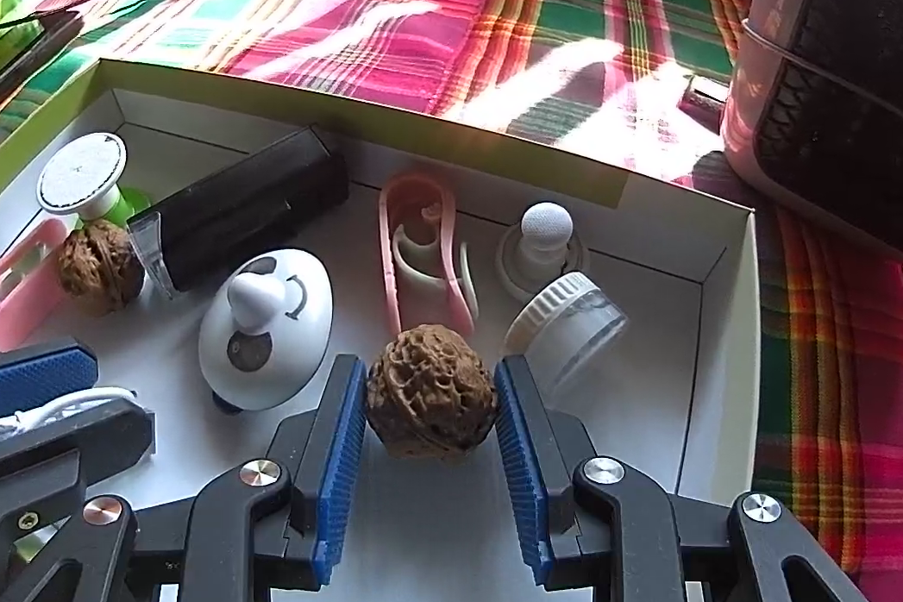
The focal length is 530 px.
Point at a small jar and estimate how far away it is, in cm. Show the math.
Location: (572, 320)
Endpoints: (526, 304), (590, 361)
Size in the image = sqrt((590 - 526)^2 + (361 - 304)^2) = 86 px
Actual size ≈ 1.9 cm
Distance from the camera = focal length * actual size / size in the image = 530 * 1.9 / 86 = 11.7 cm
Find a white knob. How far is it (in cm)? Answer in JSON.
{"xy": [546, 238], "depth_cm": 12.3}
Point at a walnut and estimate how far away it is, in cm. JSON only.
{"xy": [431, 406], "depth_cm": 10.1}
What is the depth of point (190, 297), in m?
0.15
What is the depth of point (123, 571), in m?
0.06
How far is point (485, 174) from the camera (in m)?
0.15
